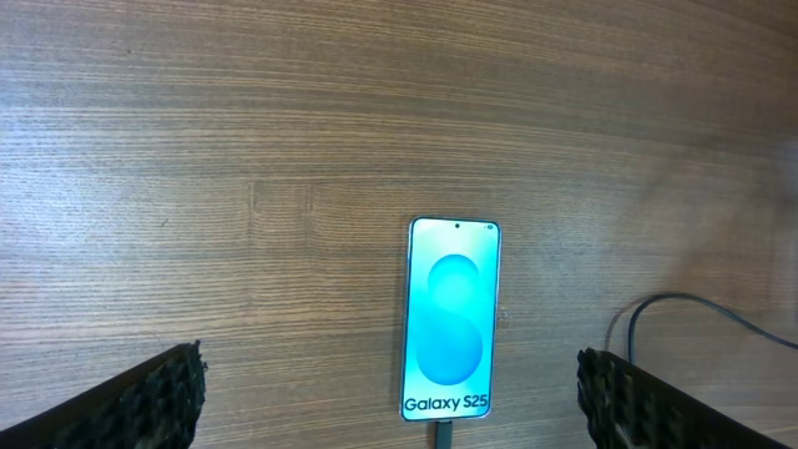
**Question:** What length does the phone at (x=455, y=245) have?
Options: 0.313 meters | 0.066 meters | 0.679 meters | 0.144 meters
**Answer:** 0.144 meters

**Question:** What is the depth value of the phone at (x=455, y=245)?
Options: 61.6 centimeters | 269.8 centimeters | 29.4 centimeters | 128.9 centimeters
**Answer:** 29.4 centimeters

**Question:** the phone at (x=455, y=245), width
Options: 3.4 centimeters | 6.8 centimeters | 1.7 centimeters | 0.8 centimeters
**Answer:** 6.8 centimeters

